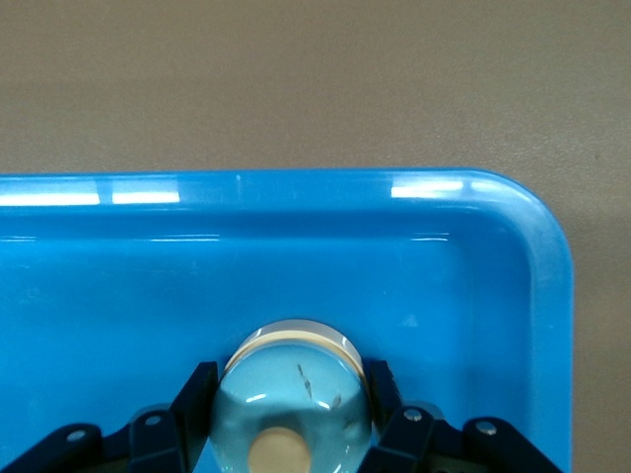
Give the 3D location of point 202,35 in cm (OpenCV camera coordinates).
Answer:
(-4.8, -8.5, 15.9)

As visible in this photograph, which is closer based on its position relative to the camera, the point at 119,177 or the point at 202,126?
the point at 119,177

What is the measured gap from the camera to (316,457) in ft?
0.390

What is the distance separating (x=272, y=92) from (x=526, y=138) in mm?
106

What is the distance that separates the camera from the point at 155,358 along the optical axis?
0.161 m

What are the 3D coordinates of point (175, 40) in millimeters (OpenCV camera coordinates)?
(-60, -83, 160)

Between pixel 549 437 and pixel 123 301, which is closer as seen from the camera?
pixel 549 437

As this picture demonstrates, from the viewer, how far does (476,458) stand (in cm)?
9.8

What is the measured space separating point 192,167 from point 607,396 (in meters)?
0.196

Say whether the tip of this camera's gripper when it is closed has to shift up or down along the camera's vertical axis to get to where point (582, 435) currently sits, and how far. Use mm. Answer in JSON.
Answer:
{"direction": "down", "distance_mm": 21}

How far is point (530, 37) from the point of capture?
0.153 metres

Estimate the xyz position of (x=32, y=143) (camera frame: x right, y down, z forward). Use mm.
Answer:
(-124, -41, 164)

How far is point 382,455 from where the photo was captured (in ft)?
0.289

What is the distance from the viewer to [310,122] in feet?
0.518

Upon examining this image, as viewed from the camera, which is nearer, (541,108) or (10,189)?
(10,189)

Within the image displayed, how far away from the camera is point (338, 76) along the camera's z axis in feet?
0.515

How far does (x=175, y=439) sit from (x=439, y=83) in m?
0.156

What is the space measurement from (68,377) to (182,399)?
7.5cm

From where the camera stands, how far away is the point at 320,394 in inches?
4.77

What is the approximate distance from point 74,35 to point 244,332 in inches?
5.75

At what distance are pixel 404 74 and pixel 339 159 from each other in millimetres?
44

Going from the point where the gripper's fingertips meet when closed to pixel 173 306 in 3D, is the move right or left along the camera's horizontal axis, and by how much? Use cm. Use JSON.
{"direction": "left", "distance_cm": 5.0}

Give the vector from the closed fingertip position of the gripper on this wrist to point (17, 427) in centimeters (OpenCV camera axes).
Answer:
(-12.0, 2.3, 0.1)

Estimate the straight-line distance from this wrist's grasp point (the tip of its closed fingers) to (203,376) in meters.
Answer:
0.040

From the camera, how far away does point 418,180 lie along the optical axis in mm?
124
